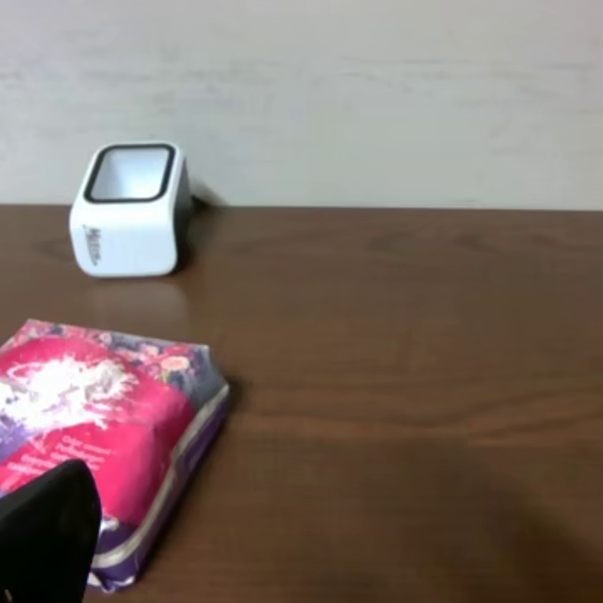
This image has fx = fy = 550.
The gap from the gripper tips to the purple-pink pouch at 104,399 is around 20.6 cm.
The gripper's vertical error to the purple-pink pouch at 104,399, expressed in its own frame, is 8.1 cm down.
